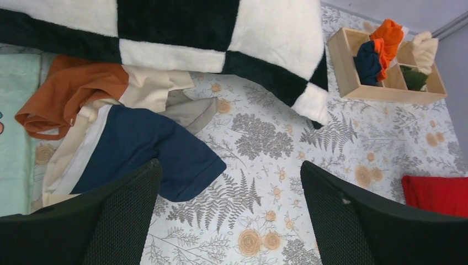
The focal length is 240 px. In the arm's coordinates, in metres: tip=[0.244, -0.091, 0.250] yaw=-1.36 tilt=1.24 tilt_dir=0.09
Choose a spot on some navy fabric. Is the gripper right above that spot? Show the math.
Navy fabric: at (142, 136)
Going straight down, the gripper lands at: (183, 198)
Error right in the image ≈ -0.068 m
Error up in the image ≈ 0.078 m
Image right, in the arm's axes = (cos(yaw), sin(yaw)) = (cos(-1.36), sin(-1.36)) = (0.209, -0.978)
Image up, in the arm's axes = (-sin(yaw), cos(yaw)) = (0.978, 0.209)
Move = error right · image right + error up · image up = -0.068 · (0.209, -0.978) + 0.078 · (0.978, 0.209) = (0.062, 0.083) m
Target = tip + move = (0.244, -0.091) + (0.062, 0.083) = (0.306, -0.008) m
Length of the move = √(0.062² + 0.083²) = 0.104 m
Lined up (within 0.02 m)? 0.104 ≥ 0.02, so no
